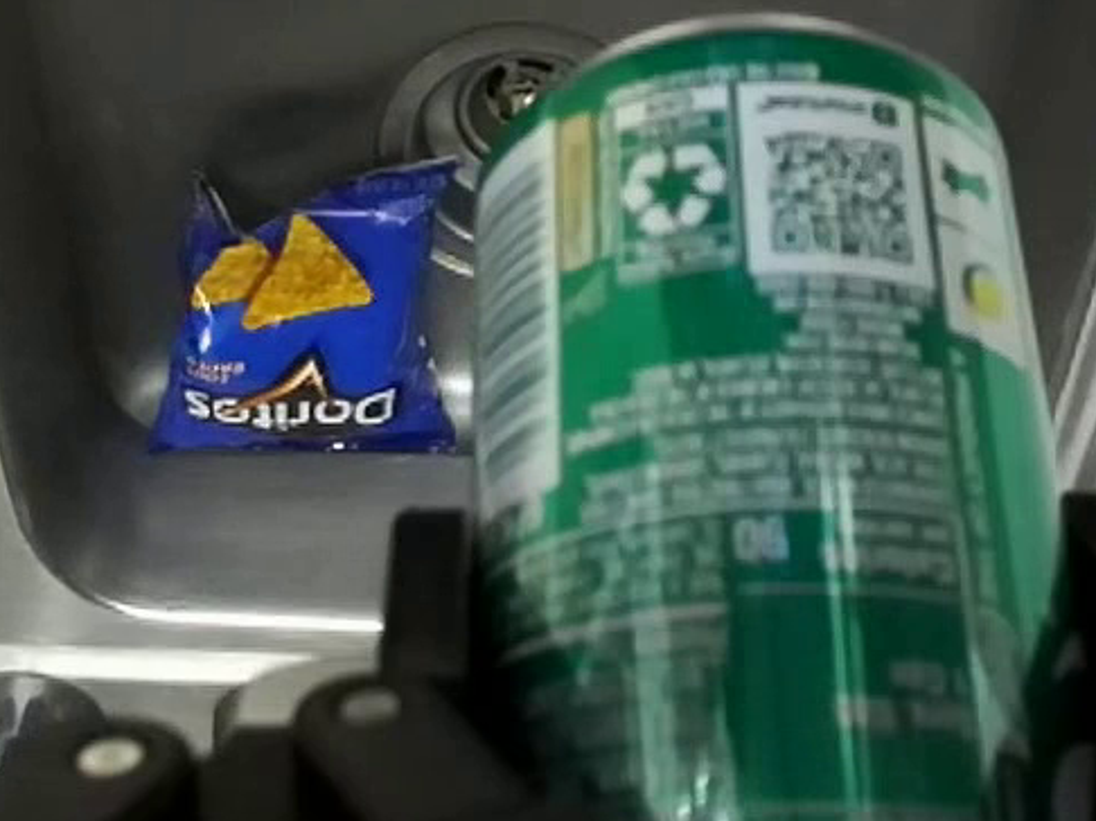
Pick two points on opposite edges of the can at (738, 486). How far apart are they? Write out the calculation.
Actual size ≈ 5.2 cm
Edge pixels: (478, 492), (1055, 480)
Apparent size = √((1055 − 478)² + (492 − 480)²) = 577 px
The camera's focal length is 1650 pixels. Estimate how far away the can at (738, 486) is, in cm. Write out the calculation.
Distance from the camera = focal length × actual size / apparent size = 1650 × 5.2 / 577 = 14.9 cm
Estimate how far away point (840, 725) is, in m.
0.127
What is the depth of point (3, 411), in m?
0.567
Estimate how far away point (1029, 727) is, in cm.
13.3
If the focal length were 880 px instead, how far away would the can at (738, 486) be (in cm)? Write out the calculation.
Distance from the camera = focal length × actual size / apparent size = 880 × 5.2 / 577 = 7.9 cm
